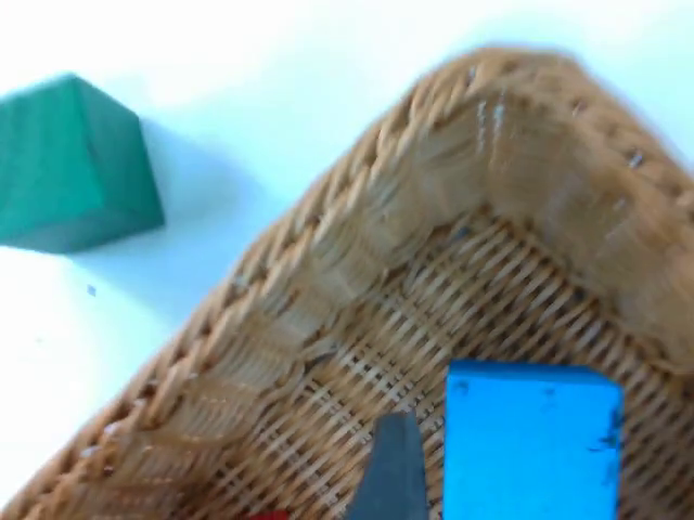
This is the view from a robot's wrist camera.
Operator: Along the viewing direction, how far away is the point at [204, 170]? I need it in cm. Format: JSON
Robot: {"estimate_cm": 27.6}
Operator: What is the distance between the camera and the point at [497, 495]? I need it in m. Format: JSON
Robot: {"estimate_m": 0.197}
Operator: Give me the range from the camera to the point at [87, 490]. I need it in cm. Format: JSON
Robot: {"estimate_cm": 21.9}
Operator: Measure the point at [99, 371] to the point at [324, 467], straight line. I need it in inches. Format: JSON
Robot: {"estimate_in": 4.1}
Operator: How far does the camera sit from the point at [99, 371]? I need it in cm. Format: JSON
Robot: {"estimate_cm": 28.1}
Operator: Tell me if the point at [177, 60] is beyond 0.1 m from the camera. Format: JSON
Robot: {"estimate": true}
